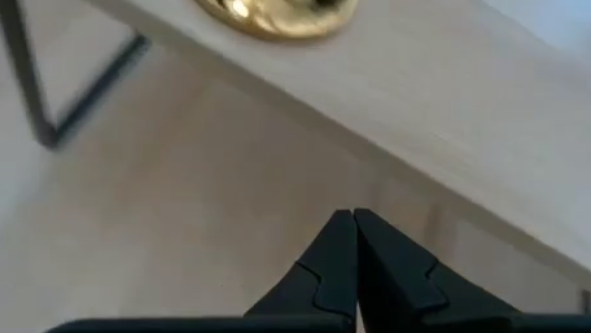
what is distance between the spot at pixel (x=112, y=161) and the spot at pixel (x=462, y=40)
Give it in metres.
0.204
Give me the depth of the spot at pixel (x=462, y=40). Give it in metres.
0.175
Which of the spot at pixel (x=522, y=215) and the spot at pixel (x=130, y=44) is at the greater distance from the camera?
spot at pixel (x=130, y=44)
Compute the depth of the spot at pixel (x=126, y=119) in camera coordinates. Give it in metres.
0.267
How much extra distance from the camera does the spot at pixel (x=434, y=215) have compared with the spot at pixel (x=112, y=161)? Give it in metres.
0.066
